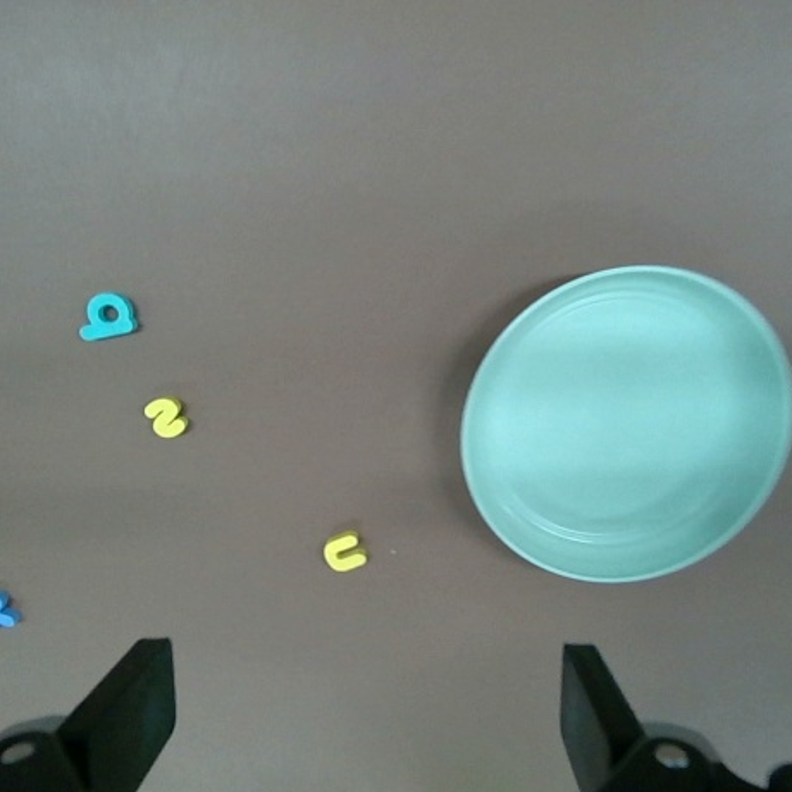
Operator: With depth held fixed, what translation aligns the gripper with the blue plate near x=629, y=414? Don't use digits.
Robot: right: fourteen centimetres, up: three centimetres
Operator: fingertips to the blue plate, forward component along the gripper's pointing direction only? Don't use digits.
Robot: twenty-five centimetres
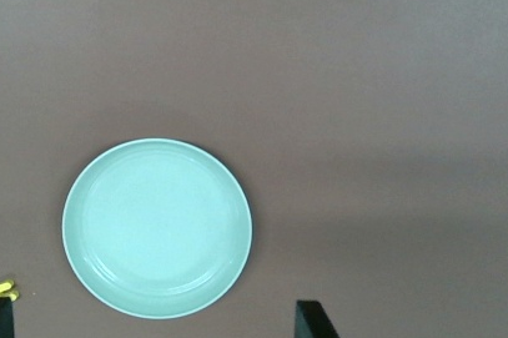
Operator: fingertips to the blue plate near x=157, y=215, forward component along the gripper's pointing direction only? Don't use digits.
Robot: thirty-five centimetres
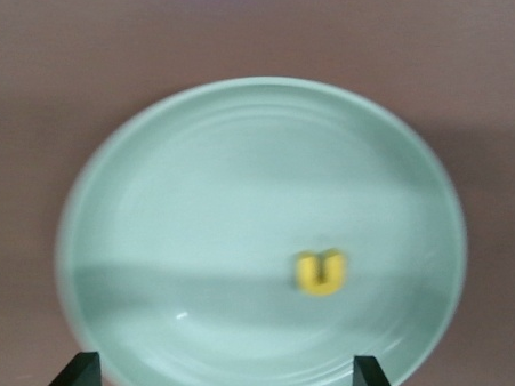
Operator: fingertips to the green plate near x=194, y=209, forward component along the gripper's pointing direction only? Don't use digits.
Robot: seven centimetres
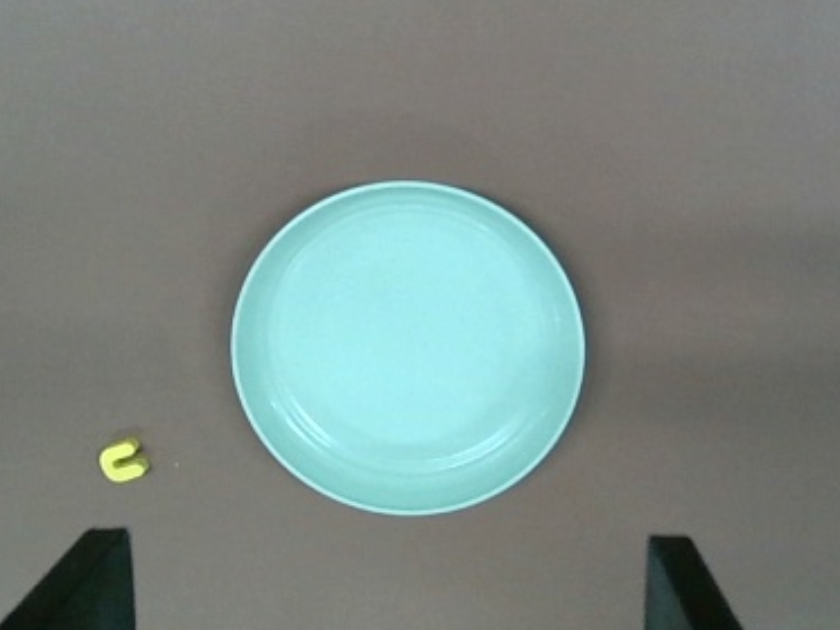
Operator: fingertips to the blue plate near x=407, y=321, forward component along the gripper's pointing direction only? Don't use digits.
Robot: thirty-four centimetres
